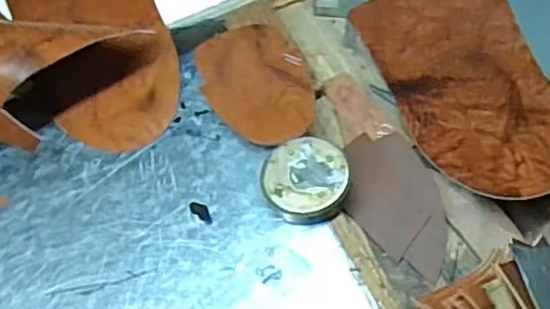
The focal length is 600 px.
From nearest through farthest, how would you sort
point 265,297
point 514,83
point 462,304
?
point 462,304 < point 265,297 < point 514,83

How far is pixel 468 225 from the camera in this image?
0.522 meters

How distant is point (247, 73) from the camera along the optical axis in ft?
2.001

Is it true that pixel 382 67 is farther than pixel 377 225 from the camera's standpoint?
Yes

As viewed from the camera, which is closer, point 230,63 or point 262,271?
point 262,271

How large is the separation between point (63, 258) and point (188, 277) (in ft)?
0.381

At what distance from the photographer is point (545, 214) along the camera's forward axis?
0.521 metres

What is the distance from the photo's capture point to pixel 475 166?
0.535 metres

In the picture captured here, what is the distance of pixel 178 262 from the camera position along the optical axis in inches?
20.44

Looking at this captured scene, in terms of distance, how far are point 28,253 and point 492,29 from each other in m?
0.510

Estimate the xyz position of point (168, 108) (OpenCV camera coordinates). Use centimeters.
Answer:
(-10.6, -4.6, 60.3)

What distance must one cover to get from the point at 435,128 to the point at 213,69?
0.750 feet

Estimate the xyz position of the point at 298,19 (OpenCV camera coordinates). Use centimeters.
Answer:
(2.7, -15.5, 69.2)

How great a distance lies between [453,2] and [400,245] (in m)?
0.288

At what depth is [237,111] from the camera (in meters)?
0.587

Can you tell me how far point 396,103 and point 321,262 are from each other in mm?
195

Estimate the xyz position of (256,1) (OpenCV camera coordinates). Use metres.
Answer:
(-0.021, -0.170, 0.669)

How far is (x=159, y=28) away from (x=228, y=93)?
10.8 centimetres

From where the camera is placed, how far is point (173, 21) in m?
0.641

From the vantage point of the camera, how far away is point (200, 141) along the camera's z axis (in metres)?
0.584

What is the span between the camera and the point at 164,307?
498mm

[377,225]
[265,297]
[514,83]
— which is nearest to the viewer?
[265,297]

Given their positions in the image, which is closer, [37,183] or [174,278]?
[174,278]
